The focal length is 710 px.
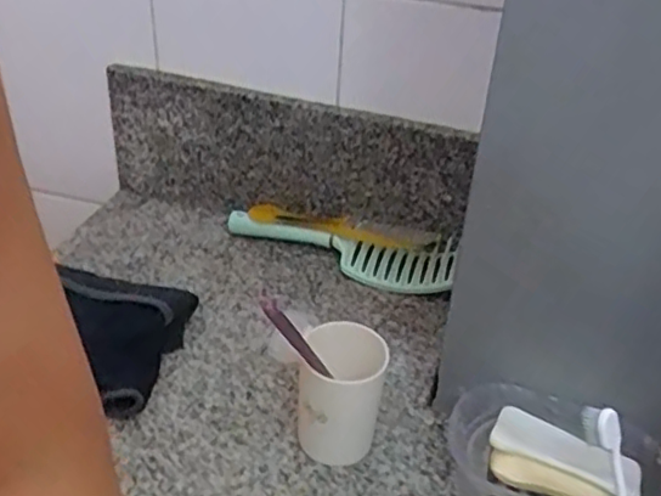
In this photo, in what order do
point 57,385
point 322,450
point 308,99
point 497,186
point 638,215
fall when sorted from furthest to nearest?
point 308,99 > point 322,450 > point 497,186 > point 638,215 > point 57,385

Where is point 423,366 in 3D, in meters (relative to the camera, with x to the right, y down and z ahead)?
(0.082, 0.105, 0.627)

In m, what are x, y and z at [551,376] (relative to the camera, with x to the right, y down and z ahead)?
(0.194, 0.113, 0.622)

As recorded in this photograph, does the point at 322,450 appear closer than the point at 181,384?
Yes

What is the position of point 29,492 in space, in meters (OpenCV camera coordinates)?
(-0.121, 0.099, 0.290)

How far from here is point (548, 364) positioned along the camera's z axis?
0.614 metres

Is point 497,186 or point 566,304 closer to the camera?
point 497,186

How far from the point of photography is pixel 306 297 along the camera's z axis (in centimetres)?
69.7

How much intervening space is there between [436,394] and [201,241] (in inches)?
12.36

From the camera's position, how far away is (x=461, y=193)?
0.711 meters

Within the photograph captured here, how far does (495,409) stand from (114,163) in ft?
1.607

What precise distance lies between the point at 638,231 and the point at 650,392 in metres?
0.229

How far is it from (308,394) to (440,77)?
322 mm

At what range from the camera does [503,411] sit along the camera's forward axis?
0.531 metres

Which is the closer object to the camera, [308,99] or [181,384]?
[181,384]

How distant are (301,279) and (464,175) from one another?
0.629 ft

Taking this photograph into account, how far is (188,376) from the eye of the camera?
604mm

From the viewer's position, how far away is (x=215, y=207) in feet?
2.623

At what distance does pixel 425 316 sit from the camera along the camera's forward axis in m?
0.686

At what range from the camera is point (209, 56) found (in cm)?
71.8

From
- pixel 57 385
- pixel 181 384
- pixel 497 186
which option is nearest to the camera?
pixel 57 385

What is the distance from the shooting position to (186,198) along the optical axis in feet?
2.629

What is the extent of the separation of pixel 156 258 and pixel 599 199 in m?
0.476
